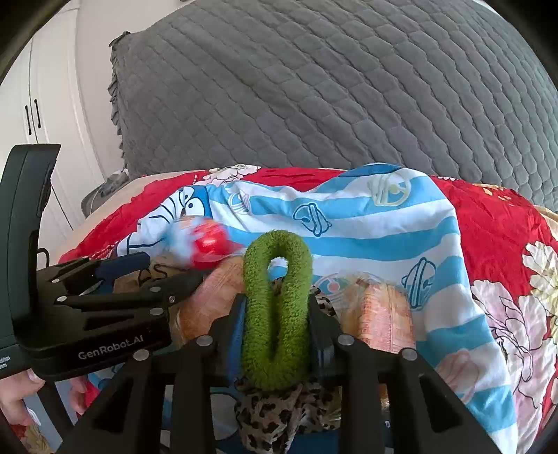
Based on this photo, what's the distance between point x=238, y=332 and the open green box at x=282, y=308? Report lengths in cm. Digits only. Not in this picture
How far away does point x=252, y=237 sit from the point where this was shot? Report lengths in cm. Digits only. 22.3
How far from the leopard-print scrunchie at x=275, y=415 is point x=202, y=87? Report lengths in cm. Digits only. 56.1
